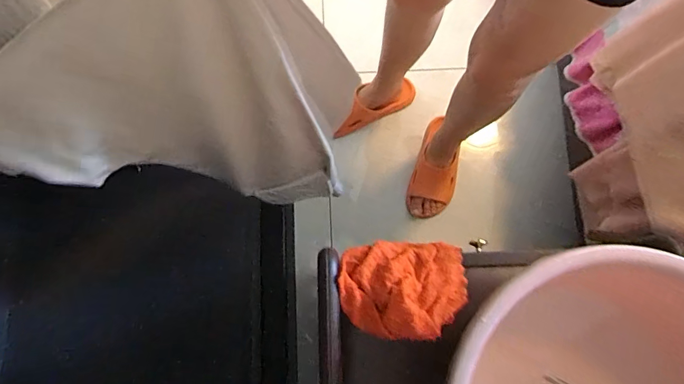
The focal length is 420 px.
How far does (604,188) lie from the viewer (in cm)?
79.3

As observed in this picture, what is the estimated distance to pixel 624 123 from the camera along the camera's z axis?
0.79 metres

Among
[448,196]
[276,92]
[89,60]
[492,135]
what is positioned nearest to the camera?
[89,60]

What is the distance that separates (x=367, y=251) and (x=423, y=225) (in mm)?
876

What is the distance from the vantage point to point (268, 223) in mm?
1050

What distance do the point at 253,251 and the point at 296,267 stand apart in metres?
0.11

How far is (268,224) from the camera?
3.444 feet

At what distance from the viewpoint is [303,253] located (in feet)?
3.40

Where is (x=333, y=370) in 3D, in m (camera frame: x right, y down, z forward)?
(-0.011, 0.217, 0.509)

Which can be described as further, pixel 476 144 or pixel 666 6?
pixel 476 144

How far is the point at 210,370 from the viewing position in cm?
93.5

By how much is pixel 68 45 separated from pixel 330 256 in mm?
355

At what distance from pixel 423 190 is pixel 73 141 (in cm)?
77.8

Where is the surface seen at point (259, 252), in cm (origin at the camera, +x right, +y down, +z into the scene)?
(-20.4, 15.0, 103.1)

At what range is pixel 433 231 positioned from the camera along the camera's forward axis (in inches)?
53.81

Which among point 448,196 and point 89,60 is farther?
point 448,196

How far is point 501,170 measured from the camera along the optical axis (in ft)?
4.17

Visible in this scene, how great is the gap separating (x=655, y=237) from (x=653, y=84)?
35.2cm

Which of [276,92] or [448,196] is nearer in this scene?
[276,92]

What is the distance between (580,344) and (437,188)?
441mm

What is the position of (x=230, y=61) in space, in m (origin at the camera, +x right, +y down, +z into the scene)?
(-0.108, -0.127, 0.407)

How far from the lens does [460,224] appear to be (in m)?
1.30

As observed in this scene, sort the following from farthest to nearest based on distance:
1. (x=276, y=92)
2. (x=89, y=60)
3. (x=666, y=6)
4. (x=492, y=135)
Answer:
(x=492, y=135) → (x=666, y=6) → (x=276, y=92) → (x=89, y=60)
